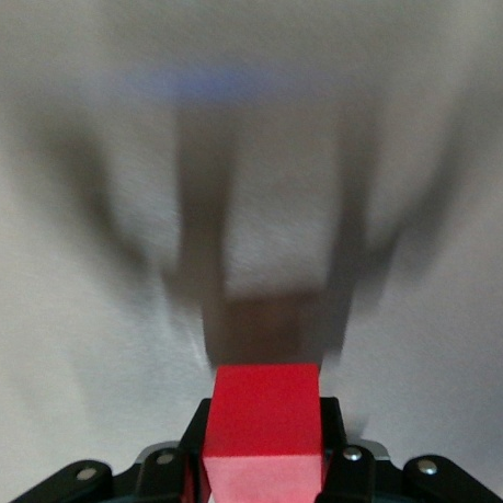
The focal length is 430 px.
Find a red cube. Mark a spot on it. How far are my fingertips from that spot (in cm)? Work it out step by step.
Where the fingertips would meet: at (269, 419), depth: about 16.4 cm
Red cube: at (265, 436), depth: about 12.4 cm
Forward = object depth - fingertip depth = 12.4 - 16.4 = -4.0 cm
Right of the fingertips: about 0.1 cm
Down from the fingertips: about -0.9 cm
Total distance = sqrt(forward^2 + right^2 + down^2) = sqrt((-4.0)^2 + 0.1^2 + (-0.9)^2) = 4.1 cm
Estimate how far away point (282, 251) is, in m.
0.148
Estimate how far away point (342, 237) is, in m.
0.147
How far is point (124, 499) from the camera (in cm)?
10.5
